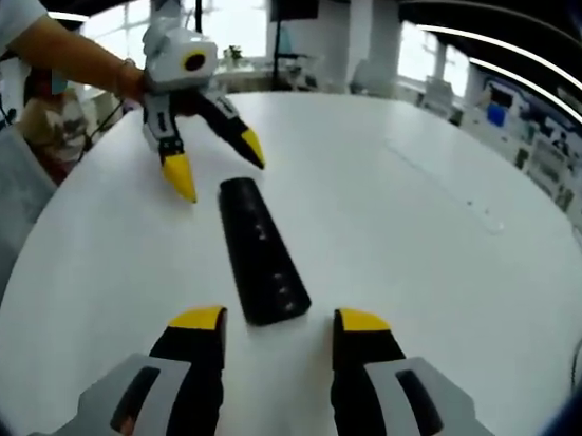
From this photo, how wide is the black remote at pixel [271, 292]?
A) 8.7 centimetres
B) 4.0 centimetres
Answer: B
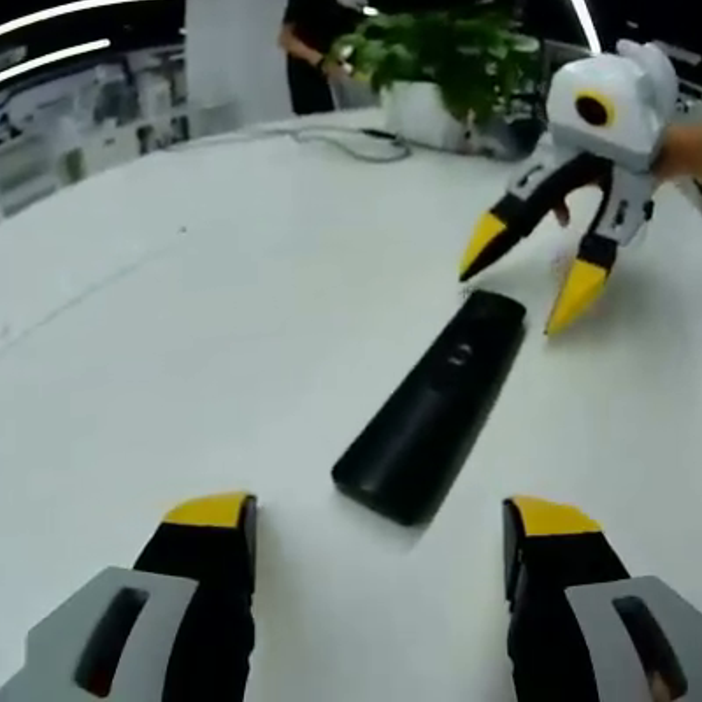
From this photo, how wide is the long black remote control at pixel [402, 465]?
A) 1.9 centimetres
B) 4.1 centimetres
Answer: B
